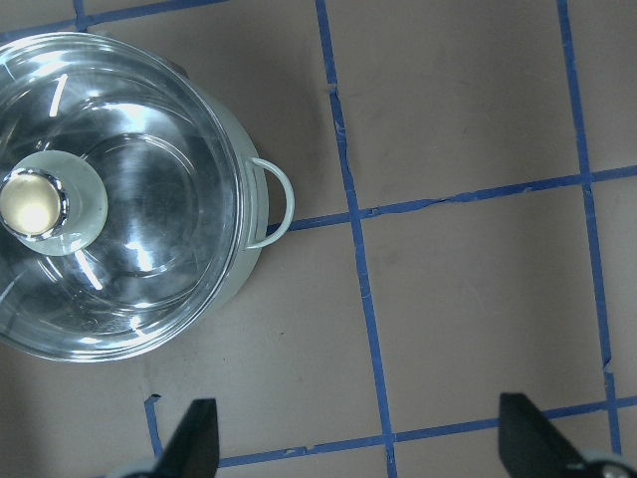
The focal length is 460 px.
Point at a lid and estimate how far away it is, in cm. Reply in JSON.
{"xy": [150, 199], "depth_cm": 38.0}
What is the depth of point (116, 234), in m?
0.381
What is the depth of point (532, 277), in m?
0.471
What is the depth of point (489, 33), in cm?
45.6
